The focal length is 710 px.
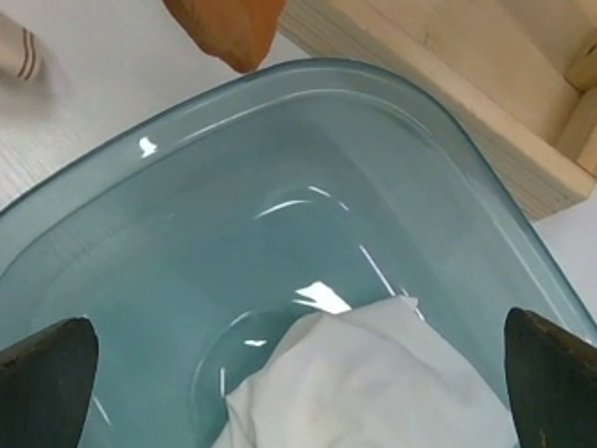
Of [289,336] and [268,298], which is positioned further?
[268,298]

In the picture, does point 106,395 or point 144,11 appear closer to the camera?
point 106,395

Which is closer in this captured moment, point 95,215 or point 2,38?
point 95,215

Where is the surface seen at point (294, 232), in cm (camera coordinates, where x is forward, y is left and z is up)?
(39.1, 0.2, -0.5)

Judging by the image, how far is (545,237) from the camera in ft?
1.426

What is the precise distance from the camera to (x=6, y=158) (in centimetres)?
36.5

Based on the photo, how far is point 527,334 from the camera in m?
0.129

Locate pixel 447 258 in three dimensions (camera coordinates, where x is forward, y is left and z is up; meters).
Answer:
(0.407, -0.086, -0.020)

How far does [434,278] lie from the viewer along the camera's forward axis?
1.328ft

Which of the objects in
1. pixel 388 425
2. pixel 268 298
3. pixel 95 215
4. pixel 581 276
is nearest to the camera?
pixel 95 215

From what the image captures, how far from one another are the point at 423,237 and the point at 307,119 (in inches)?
4.47

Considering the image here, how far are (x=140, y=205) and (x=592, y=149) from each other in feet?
0.822

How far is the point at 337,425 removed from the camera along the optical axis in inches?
12.93

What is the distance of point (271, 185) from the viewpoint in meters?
0.385

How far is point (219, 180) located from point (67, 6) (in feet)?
0.441

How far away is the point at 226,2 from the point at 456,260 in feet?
0.707

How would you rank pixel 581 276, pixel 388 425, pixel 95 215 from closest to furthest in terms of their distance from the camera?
1. pixel 95 215
2. pixel 388 425
3. pixel 581 276

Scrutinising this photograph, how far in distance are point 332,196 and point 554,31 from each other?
0.659 ft

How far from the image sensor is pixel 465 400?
1.154 ft

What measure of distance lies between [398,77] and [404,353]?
5.38 inches

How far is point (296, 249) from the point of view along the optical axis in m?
0.389

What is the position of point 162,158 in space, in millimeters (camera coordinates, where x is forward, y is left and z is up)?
(303, 58, 28)

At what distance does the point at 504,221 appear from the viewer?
0.323m
